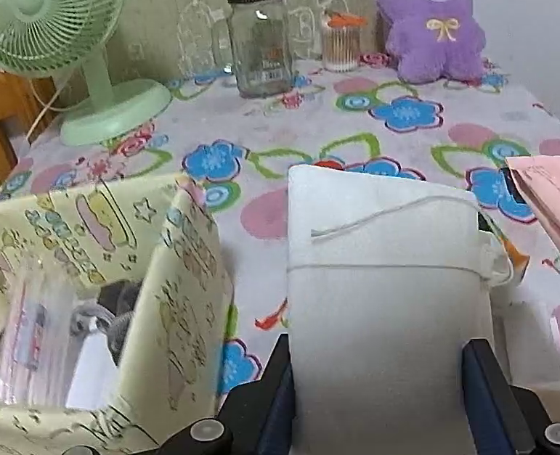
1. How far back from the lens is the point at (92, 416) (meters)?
0.137 m
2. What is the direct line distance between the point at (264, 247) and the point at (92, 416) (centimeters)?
21.7 cm
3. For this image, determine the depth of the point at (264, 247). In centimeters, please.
34.0 cm
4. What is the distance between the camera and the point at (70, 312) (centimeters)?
27.5 cm
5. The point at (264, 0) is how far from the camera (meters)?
0.488 m
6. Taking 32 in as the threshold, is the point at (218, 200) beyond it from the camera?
no
